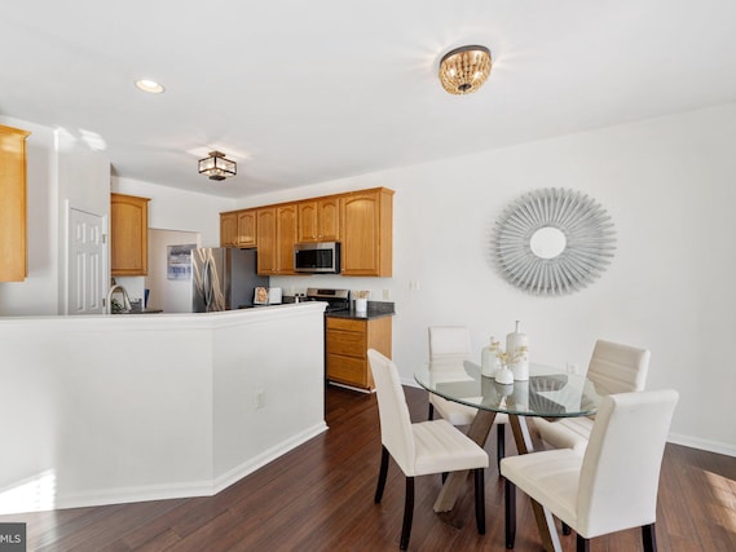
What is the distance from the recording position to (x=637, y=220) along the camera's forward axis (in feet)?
9.85

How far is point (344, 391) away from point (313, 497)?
1.92 metres

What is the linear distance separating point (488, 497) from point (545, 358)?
1.65 metres

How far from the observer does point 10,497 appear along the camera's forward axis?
1817 mm

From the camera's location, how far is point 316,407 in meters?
2.95

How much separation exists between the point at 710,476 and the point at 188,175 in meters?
5.63

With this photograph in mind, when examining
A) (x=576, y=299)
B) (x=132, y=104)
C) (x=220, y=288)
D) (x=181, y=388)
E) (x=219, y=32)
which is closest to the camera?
(x=219, y=32)

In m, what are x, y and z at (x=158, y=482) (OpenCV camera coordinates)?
(-1.28, 1.26, 2.03)

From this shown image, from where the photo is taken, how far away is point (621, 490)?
4.58ft

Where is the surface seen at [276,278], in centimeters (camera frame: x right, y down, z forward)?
(-150, 4, 547)

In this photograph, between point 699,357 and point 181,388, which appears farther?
point 699,357

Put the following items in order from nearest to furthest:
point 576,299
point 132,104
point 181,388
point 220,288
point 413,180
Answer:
point 181,388
point 132,104
point 576,299
point 413,180
point 220,288

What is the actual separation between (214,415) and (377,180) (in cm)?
325

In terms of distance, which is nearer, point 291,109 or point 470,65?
point 470,65

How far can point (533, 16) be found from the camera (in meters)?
1.69

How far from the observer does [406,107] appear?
2.61m

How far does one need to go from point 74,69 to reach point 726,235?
183 inches

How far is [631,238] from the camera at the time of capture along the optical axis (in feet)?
9.92

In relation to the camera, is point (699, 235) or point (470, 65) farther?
point (699, 235)

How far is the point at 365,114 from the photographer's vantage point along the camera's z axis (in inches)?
106

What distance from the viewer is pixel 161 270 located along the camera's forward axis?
6.00 metres

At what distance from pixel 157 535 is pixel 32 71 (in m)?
2.82

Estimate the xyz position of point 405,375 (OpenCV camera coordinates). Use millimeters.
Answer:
(443, 1215, 4214)
